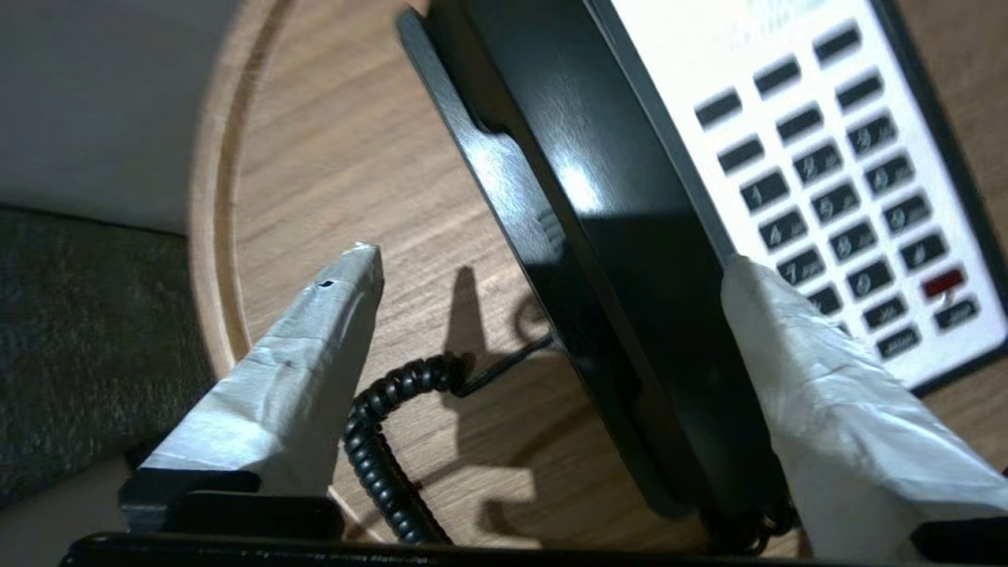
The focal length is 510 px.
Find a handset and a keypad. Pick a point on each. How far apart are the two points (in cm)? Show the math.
Handset: at (621, 259), depth ≈ 16.0 cm
Keypad: at (850, 180), depth ≈ 16.6 cm
Offset across the image ≈ 8.1 cm
Depth offset = 16.6 - 16.0 = 0.6 cm
Distance = sqrt(offset across the image^2 + depth offset^2) = sqrt(8.1^2 + 0.6^2) = 8.1 cm
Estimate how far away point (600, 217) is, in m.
0.159
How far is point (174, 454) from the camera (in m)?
0.077
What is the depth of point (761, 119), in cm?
16.5
